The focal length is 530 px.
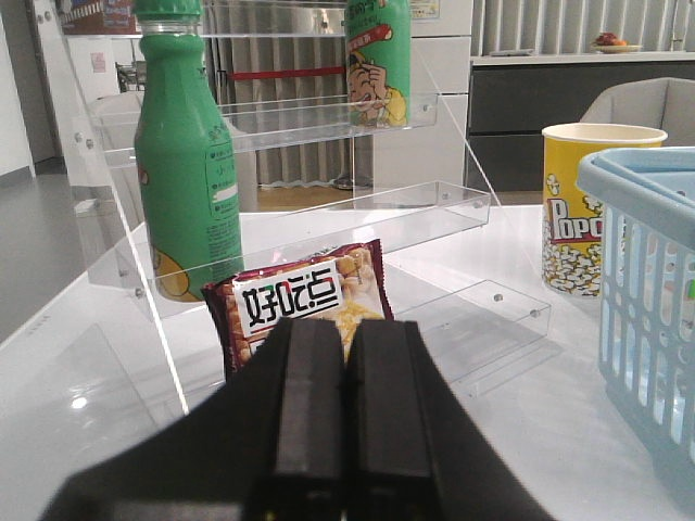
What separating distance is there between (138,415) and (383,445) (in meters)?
0.40

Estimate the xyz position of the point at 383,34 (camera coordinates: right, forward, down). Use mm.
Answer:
(34, 506, -192)

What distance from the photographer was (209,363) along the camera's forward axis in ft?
1.61

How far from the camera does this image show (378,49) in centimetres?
51.1

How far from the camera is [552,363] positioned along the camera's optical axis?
47.7 cm

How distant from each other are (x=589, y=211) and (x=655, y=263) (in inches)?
9.28

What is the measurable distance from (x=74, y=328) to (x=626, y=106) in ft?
5.26

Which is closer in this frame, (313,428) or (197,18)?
(313,428)

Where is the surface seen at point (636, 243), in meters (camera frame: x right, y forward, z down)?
(0.191, 0.356, 0.005)

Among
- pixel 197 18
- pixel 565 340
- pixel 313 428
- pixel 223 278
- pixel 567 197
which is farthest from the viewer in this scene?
pixel 567 197

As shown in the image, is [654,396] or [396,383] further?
[654,396]

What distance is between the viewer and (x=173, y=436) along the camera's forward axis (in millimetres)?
71

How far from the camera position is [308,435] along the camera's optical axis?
3.04 inches

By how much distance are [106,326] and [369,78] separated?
0.37 meters

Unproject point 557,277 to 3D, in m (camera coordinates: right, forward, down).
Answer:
(0.237, 0.606, 0.046)

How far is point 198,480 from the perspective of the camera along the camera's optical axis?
0.208 feet

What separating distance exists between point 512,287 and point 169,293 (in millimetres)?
408

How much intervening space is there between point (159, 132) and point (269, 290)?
0.410 feet

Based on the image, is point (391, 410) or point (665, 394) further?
point (665, 394)

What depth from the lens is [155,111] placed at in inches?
13.64

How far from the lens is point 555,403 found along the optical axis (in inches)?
16.72

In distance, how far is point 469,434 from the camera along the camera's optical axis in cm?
7.9

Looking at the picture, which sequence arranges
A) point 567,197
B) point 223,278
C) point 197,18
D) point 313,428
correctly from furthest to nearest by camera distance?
point 567,197
point 223,278
point 197,18
point 313,428
